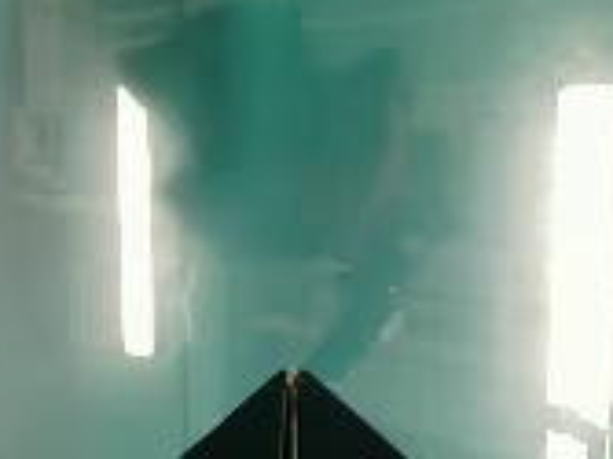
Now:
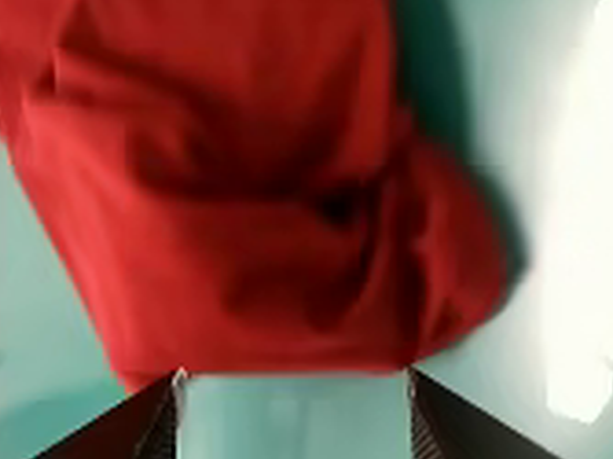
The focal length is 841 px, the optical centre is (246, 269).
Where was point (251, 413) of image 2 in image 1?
out of view
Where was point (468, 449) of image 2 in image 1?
on the gripper
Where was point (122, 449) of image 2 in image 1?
on the gripper
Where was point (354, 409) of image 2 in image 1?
hidden
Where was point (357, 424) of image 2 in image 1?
hidden
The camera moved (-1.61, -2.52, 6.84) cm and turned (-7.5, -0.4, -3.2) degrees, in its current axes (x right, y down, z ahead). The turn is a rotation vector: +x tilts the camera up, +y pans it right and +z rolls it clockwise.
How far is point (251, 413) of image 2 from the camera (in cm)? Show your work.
In image 1: out of view, so can't triangulate
Depth ≈ 42.9 cm
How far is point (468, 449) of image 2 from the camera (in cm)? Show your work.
In image 1: it moves with the camera, so can't triangulate
Depth ≈ 12.7 cm
